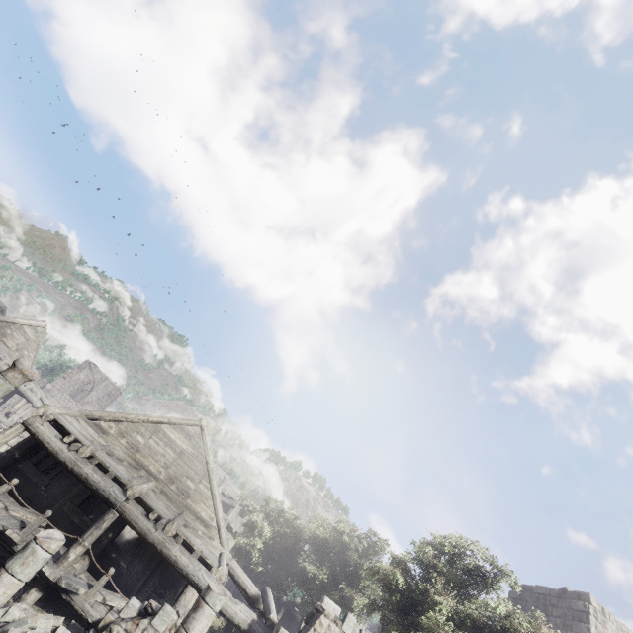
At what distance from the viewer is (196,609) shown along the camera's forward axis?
6.62 metres

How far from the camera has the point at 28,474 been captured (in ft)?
39.1

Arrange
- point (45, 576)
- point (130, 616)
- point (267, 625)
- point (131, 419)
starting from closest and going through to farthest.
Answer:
point (130, 616)
point (45, 576)
point (267, 625)
point (131, 419)

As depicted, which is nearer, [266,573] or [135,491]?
[135,491]

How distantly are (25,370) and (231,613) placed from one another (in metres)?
9.78

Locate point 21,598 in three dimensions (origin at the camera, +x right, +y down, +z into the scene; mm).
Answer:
(-8199, 7841, 8789)

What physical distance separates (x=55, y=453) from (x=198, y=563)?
6.21 metres

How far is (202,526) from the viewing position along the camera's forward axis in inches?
519

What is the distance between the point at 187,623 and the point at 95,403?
134 ft

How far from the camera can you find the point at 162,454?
14.1 metres

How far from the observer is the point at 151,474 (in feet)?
44.7

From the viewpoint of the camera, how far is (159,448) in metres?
14.2

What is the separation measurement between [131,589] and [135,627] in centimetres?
452

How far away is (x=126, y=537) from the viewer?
2262 cm

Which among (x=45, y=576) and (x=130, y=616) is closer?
(x=130, y=616)

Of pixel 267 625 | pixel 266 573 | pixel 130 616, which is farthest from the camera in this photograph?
pixel 266 573

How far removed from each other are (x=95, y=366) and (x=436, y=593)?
145ft

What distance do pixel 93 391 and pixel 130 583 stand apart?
34.7 m

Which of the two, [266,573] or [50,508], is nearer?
[50,508]

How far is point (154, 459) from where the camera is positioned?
1393cm

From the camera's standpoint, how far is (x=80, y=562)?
10.7 meters

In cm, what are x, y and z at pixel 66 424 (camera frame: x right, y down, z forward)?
(-933, 404, 1182)

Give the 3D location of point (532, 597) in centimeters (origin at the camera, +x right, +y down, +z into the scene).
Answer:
(1125, 1464, 1647)
